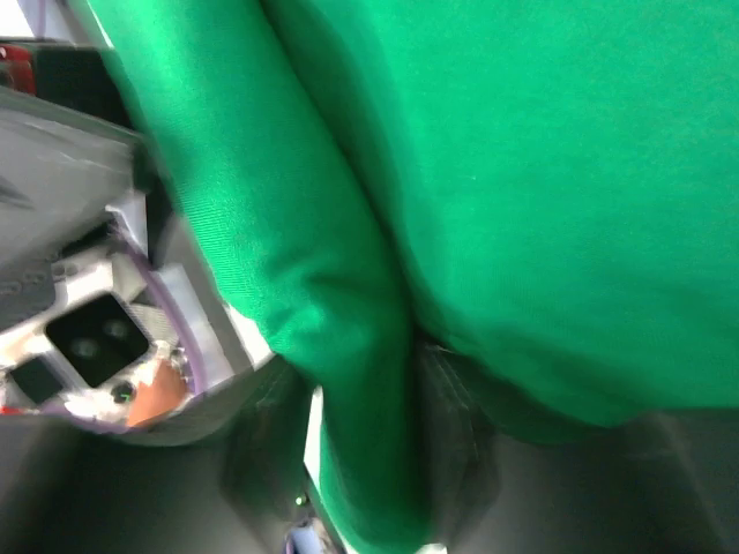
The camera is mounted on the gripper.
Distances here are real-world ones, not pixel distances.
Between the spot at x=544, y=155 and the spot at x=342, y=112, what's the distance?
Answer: 2.0 in
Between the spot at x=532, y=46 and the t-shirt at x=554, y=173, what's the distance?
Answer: 0.8 in
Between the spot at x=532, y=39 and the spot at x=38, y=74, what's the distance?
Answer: 6.6 in
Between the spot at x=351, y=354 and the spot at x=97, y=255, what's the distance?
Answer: 6.5 in
